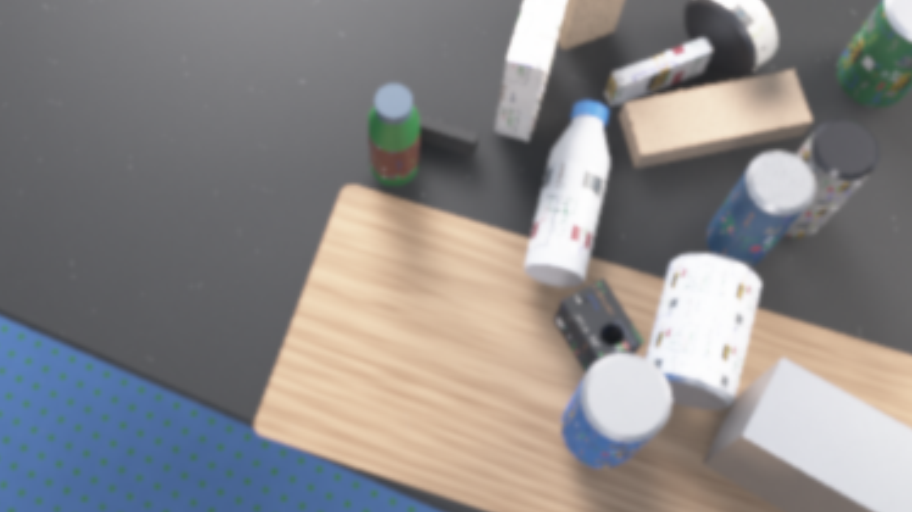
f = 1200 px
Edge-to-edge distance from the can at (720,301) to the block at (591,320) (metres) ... 0.007 m
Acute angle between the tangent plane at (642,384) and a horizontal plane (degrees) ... 0°
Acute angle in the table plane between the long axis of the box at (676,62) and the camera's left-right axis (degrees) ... 24°
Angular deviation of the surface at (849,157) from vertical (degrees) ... 90°
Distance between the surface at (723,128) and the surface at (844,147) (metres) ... 0.139 m
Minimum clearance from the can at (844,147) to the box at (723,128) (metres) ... 0.042 m
